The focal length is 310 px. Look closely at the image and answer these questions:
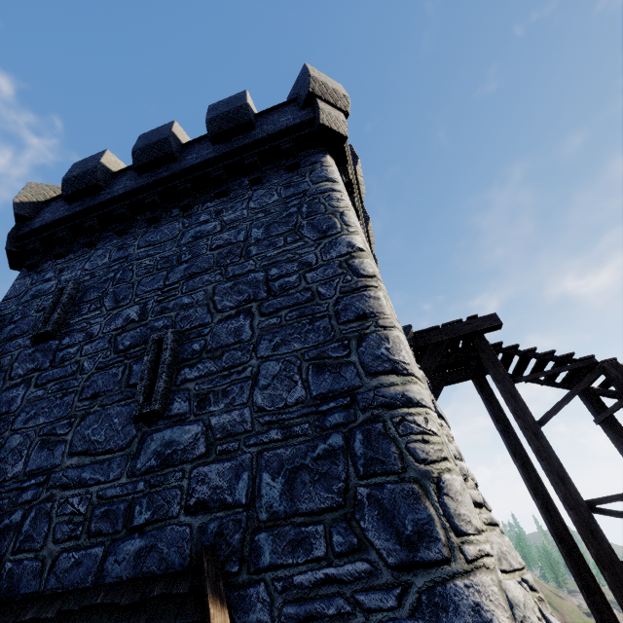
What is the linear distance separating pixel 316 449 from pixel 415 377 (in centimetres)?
154

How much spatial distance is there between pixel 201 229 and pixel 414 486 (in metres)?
6.83

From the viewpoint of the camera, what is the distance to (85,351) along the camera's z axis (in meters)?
6.12

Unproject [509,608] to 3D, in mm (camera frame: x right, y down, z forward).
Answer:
(1729, 2596, 2719)

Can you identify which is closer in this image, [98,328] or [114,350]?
[114,350]

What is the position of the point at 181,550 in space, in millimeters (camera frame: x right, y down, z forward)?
(-1477, 2717, 3541)

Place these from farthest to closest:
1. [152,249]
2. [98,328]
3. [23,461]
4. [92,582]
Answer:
[152,249] → [98,328] → [23,461] → [92,582]

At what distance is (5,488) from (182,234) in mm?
5647

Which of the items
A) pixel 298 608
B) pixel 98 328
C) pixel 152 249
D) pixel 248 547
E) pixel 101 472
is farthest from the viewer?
pixel 152 249

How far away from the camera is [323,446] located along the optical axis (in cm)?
375

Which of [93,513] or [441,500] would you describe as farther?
[93,513]

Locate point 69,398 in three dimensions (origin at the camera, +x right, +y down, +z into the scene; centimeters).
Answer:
(-426, 154, 549)

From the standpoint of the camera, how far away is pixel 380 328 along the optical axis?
4496mm

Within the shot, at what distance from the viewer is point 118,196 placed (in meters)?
8.95

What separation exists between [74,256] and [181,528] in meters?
8.23

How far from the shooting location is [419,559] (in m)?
2.90

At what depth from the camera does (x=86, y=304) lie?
7.10 m

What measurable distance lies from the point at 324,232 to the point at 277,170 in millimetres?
3130

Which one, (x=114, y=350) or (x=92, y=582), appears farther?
(x=114, y=350)

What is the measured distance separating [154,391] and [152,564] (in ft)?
7.16

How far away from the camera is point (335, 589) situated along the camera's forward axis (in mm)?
2955

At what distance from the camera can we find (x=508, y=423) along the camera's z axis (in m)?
8.55

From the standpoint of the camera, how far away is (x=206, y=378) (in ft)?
15.9
